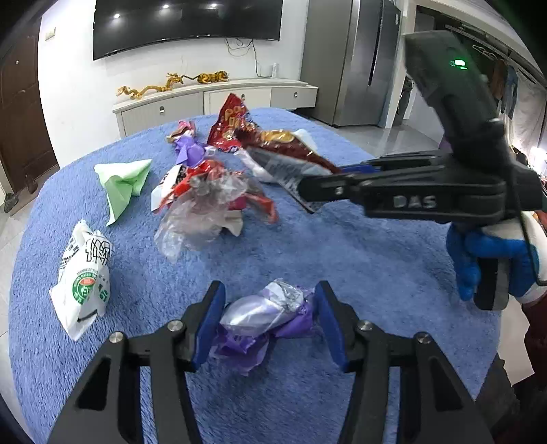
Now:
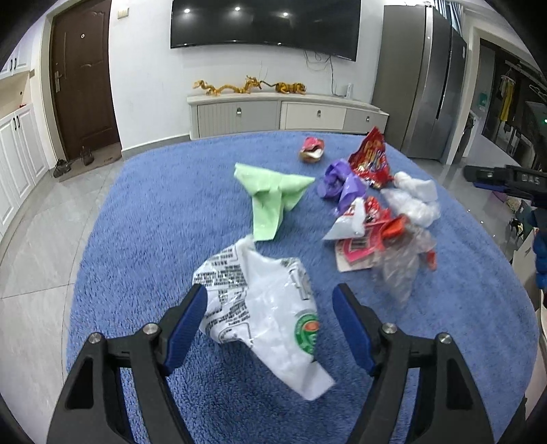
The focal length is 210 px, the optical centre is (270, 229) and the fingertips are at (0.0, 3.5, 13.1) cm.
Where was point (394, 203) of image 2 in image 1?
[249, 162]
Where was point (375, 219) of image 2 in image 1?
[181, 181]
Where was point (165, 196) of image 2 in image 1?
[62, 206]
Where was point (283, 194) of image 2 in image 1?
[126, 181]
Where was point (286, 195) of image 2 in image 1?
[132, 181]
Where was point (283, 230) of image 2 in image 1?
[132, 212]
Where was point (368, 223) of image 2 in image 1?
[175, 187]
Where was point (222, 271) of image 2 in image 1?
[72, 253]
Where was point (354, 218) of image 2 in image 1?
[163, 186]
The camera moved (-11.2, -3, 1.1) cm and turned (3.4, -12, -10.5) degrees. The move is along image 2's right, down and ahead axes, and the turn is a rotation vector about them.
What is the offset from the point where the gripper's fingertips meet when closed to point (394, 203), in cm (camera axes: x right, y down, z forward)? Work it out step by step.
Same point in image 1: (249, 162)
Lens distortion: too large to triangulate
Estimated depth ≈ 22.0 cm
Right of the camera ≈ 14.8 cm
Down from the camera ≈ -3.2 cm
Offset = (right, down, depth) − fingertips = (14.8, -3.2, 22.0) − (0.0, 3.5, 13.1) = (14.8, -6.7, 8.9) cm
Between the fingers? no
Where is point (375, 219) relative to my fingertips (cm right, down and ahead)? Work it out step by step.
Same point in image 1: (181, 181)
Lens distortion: too large to triangulate
Estimated depth ≈ 17.2 cm
Right of the camera ≈ 9.4 cm
Down from the camera ≈ -0.9 cm
Offset = (right, down, depth) − fingertips = (9.4, -0.9, 17.2) − (0.0, 3.5, 13.1) = (9.4, -4.4, 4.1) cm
Between the fingers? no
